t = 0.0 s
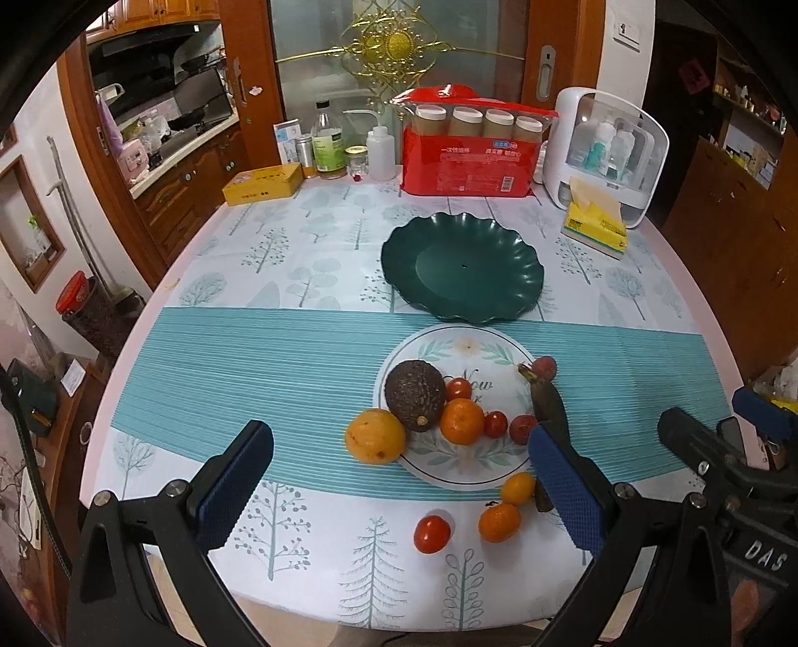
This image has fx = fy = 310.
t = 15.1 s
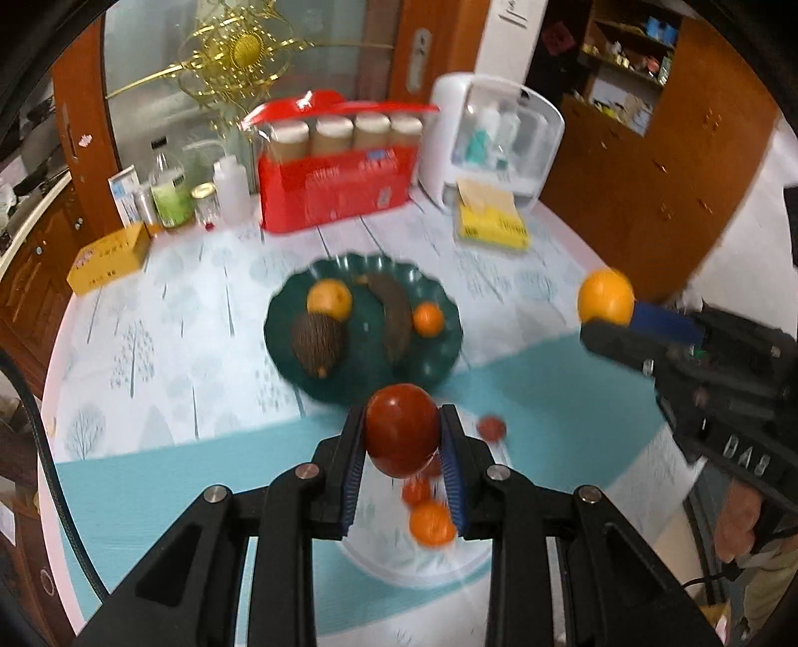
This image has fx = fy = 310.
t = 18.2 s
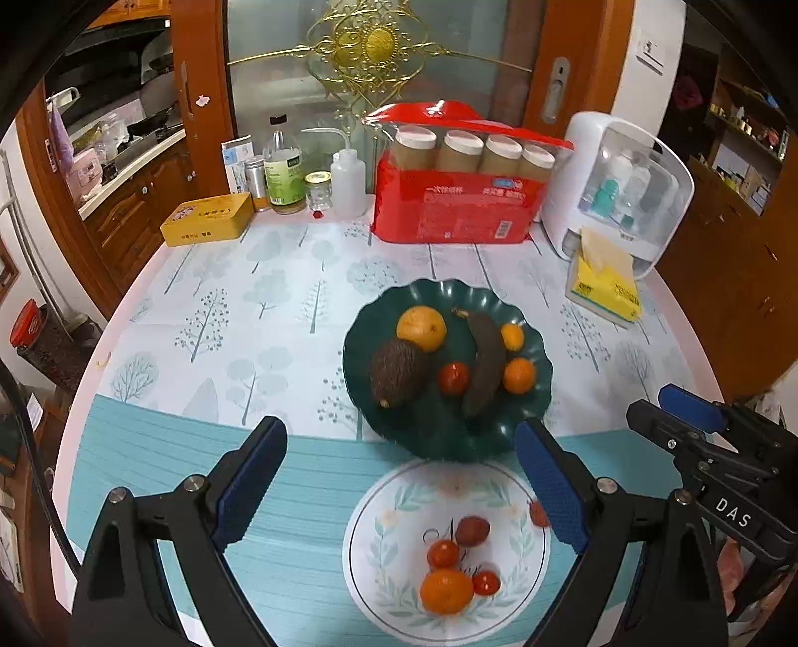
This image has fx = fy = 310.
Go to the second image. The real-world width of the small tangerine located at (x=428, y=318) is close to 4.0 cm.
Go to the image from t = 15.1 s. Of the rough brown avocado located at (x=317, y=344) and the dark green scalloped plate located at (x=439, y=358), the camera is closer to the rough brown avocado.
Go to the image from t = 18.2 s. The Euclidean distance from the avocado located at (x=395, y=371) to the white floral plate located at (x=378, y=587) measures 20.9 cm.
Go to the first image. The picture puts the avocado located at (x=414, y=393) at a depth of 27.1 cm.
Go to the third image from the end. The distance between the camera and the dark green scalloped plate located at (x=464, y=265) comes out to 44.6 cm.
